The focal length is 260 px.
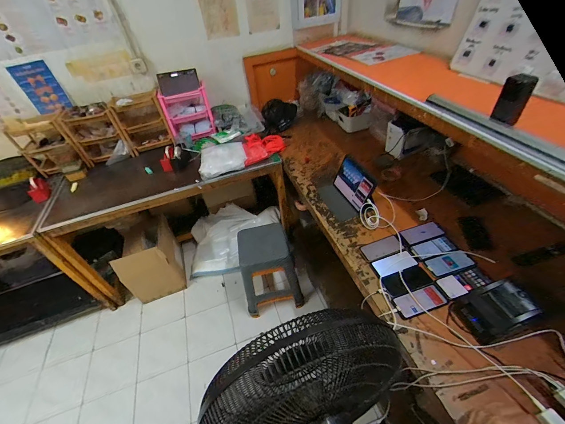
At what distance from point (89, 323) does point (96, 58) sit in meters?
1.818

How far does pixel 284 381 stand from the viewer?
653mm

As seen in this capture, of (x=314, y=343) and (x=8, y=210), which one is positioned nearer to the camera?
(x=314, y=343)

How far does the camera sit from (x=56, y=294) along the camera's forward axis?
210.9 cm

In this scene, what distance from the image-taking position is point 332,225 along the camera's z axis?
118.1 cm

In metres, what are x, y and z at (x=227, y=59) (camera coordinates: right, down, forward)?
(-0.402, -1.109, 1.884)

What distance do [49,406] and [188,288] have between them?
1.000 meters

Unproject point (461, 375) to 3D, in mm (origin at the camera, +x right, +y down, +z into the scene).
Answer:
(489, 447, 707)

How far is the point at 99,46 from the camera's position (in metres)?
1.650

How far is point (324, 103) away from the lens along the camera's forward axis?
198.6 cm

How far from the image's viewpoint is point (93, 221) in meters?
1.503

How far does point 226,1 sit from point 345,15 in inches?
33.31

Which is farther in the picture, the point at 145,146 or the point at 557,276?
the point at 145,146

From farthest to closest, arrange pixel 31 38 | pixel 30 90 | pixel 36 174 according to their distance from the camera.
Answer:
1. pixel 36 174
2. pixel 30 90
3. pixel 31 38

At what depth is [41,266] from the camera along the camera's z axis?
201.3 cm

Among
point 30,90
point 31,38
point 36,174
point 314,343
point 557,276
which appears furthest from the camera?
point 36,174

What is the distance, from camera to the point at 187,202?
85.93 inches

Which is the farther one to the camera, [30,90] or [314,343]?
[30,90]

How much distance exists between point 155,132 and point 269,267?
1270mm

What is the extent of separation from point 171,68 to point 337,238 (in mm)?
1650

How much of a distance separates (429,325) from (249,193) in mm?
1637

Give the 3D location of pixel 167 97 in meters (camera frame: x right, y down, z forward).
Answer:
(-0.793, -0.790, 1.783)

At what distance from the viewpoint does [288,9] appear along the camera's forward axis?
1.747 metres
